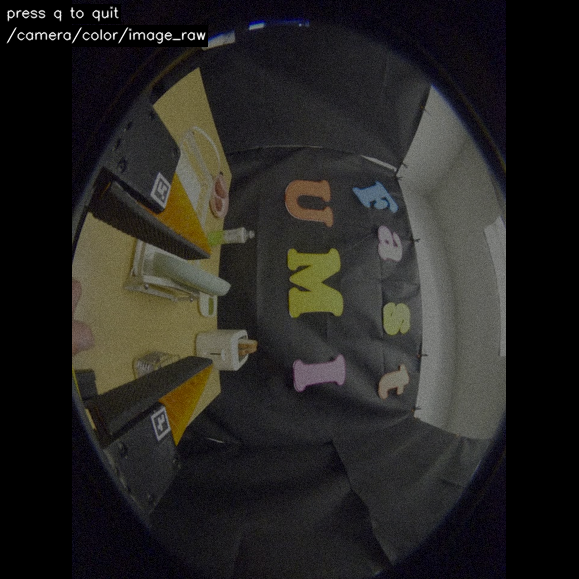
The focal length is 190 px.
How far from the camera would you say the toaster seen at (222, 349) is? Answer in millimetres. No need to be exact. Depth: 544 millimeters.
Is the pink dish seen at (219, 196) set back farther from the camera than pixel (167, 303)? Yes
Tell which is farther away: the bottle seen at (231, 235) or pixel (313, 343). That's pixel (313, 343).
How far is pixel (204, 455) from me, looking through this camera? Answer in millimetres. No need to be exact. 594 millimeters.
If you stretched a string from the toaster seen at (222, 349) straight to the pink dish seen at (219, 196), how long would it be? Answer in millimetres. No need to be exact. The distance is about 651 millimeters.
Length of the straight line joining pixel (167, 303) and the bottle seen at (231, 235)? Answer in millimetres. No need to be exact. They're about 391 millimeters apart.
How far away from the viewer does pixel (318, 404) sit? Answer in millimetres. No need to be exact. Roughly 818 millimeters from the viewpoint.
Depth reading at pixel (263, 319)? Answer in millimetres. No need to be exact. That's 858 millimeters.
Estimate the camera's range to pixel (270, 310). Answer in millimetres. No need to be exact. Maybe 869 millimeters.
